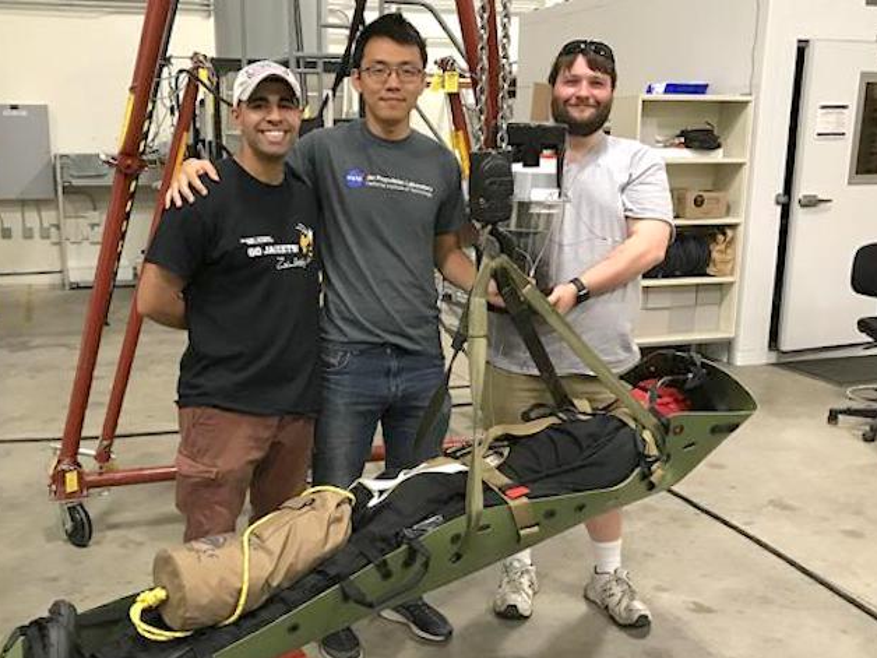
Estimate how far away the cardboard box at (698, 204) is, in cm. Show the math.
Opposite edges: (675, 204), (730, 204)
Actual size ≈ 34.6 cm
Size in the image = 730 − 675 = 55 px
Focal length ≈ 920 px
Distance from the camera = focal length × actual size ÷ size in the image = 920 × 34.6 ÷ 55 = 578.8 cm
